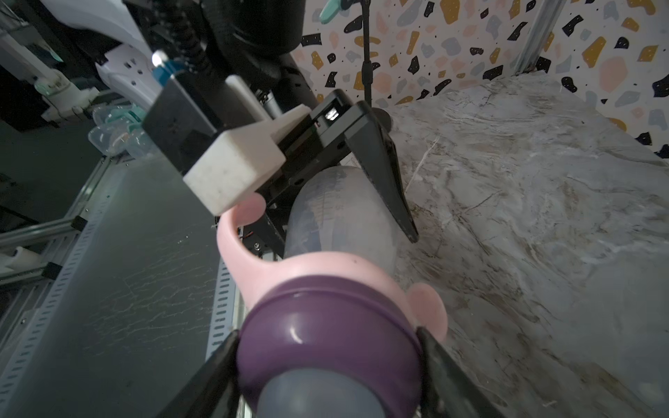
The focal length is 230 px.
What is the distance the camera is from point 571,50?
0.561m

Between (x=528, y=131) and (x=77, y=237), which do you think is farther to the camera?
(x=77, y=237)

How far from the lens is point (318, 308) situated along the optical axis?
72 mm

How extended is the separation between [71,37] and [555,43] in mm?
958

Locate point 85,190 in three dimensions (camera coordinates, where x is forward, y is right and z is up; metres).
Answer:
(0.659, -0.690, 0.047)

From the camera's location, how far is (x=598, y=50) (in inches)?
20.10

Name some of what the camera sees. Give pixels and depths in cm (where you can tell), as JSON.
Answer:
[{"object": "grey teat", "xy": [318, 397], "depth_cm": 6.5}, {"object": "pink handle ring", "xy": [307, 268]}]

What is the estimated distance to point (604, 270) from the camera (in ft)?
1.131

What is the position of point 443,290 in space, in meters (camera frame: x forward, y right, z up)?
(0.367, 0.178, -0.121)

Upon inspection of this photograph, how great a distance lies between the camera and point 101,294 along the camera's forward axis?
46.2 centimetres

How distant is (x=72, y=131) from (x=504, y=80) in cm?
148.3

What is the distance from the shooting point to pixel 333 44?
589mm

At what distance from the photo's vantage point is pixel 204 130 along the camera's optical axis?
7.9 cm

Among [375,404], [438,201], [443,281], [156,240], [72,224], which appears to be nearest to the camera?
[375,404]

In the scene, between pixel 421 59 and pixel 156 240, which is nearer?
pixel 156 240

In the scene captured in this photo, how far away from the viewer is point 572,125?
0.508m

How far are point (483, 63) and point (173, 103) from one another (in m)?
0.842

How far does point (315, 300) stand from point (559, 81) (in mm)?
864
